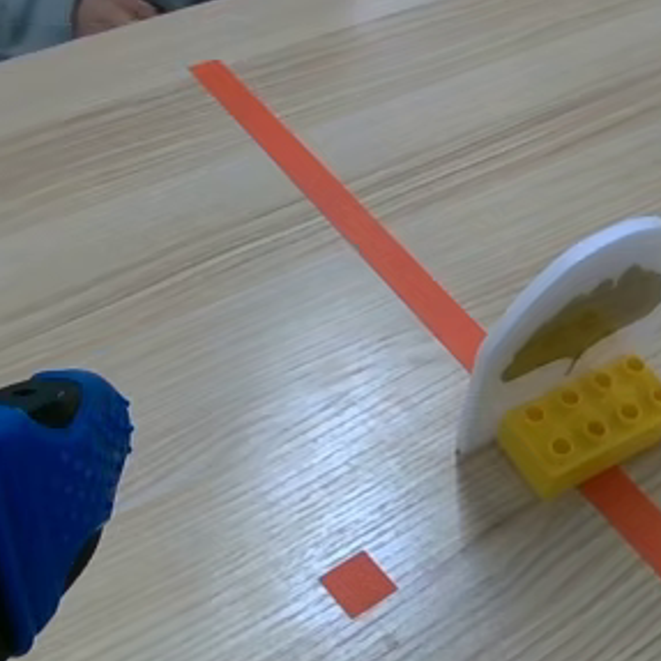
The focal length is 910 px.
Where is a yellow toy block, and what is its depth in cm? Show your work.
Position in the image: (618, 411)
Edge pixels: (570, 383), (611, 466)
Size in the image = √((611 − 570)² + (466 − 383)²) = 93 px
True size ≈ 3.4 cm
Depth = focal length × true size ÷ size in the image = 910 × 3.4 ÷ 93 = 33.3 cm
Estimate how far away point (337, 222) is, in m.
0.438
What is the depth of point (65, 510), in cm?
10.3
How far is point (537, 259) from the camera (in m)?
0.425
